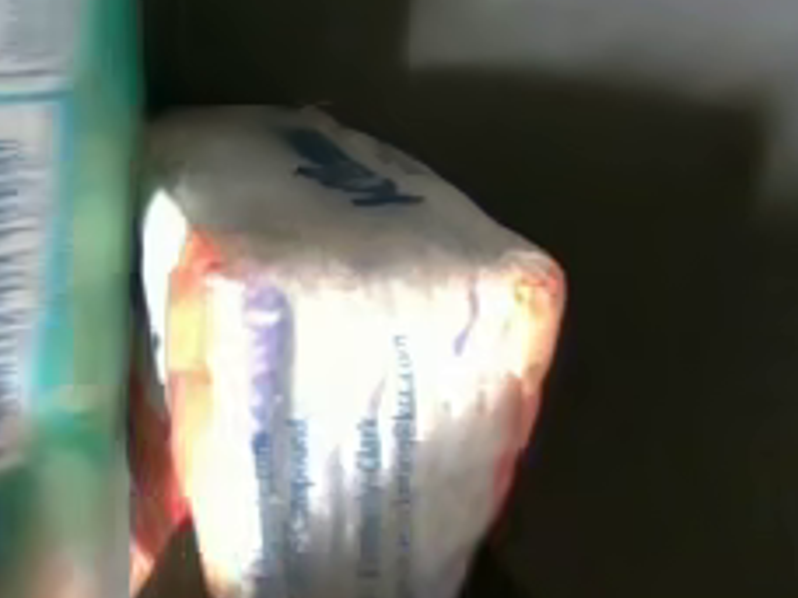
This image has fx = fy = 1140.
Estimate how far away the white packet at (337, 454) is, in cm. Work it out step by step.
Actual span ~ 2.2 cm
Edge pixels: (180, 454), (519, 454)
Span in the image = 519 - 180 = 339 px
Distance from the camera = focal length * actual span / span in the image = 1140 * 2.2 / 339 = 7.4 cm
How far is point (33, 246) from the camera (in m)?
0.089
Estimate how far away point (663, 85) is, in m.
0.109
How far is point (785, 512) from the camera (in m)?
0.115
